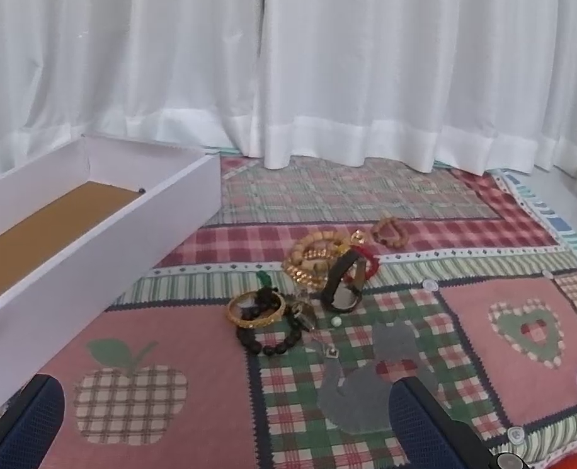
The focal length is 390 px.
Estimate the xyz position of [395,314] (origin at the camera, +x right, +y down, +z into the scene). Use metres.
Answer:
(0.129, 0.092, 0.441)

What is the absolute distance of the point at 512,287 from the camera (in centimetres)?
49.7

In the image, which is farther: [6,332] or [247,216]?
[247,216]

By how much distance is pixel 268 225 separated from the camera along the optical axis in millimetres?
591

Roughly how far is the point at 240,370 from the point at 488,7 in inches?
34.44

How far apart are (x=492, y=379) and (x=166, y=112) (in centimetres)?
78.8

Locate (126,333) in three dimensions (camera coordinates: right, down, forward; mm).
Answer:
(-174, 107, 384)

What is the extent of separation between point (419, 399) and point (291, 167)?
708mm

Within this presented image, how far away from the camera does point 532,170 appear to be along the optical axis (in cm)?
96.2

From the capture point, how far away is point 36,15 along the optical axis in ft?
1.901

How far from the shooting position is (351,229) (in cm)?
59.8

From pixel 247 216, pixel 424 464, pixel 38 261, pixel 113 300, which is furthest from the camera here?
pixel 247 216

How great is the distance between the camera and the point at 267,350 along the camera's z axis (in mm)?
380

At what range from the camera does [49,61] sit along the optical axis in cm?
64.5

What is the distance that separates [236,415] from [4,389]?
232 millimetres

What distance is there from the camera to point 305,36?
70.2 centimetres

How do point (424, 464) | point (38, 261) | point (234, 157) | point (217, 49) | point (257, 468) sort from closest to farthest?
1. point (424, 464)
2. point (257, 468)
3. point (38, 261)
4. point (217, 49)
5. point (234, 157)

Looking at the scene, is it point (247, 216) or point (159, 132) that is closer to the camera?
point (247, 216)

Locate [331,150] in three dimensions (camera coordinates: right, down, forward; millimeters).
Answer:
(94, -176, 809)

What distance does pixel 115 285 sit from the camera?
420 mm

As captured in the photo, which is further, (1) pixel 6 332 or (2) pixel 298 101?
(2) pixel 298 101

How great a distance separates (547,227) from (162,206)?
72.3 centimetres

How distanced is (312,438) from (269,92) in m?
0.599
